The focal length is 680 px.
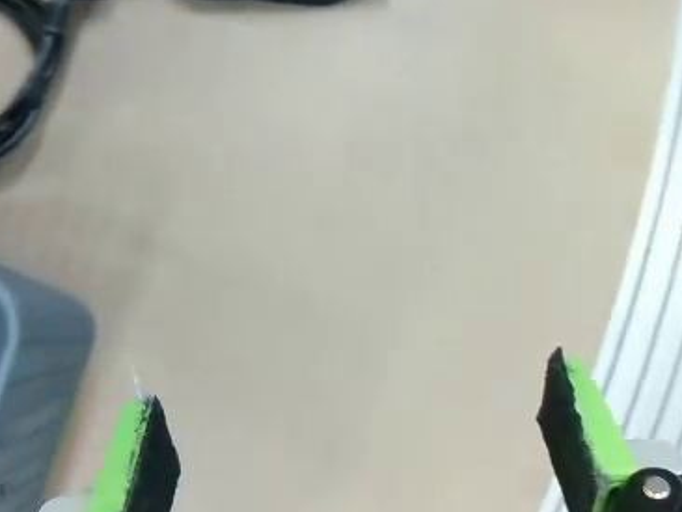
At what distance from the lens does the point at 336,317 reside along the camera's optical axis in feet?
1.245

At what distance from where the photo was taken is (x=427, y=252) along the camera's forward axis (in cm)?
38.3

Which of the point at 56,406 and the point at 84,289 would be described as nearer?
the point at 56,406

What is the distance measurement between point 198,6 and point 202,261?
0.519 ft

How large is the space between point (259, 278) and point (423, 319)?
0.314 ft

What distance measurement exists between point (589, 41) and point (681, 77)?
202 millimetres

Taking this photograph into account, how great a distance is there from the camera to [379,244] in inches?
15.07

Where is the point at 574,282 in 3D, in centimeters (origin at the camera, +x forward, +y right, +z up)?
(38.4, 13.8, -1.6)

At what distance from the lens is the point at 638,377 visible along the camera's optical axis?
0.519m

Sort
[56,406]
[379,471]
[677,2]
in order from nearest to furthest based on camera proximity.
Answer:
[56,406]
[379,471]
[677,2]

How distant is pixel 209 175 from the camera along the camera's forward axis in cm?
38.4

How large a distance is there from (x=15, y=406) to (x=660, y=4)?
1.466 ft

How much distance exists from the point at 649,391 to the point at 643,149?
0.229 m

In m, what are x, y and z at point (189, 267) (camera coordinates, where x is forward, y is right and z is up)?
(0.379, -0.086, -0.007)

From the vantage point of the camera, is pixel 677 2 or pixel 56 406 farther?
pixel 677 2

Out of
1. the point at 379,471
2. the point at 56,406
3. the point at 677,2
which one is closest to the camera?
the point at 56,406

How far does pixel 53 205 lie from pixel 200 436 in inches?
6.45

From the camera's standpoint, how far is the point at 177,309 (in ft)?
1.239

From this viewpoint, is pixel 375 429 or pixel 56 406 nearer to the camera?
pixel 56 406

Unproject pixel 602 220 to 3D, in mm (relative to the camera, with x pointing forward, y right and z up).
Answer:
(387, 158, 20)

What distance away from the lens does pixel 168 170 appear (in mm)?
383

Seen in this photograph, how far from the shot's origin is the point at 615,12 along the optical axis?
0.397 metres

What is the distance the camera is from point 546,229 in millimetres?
386
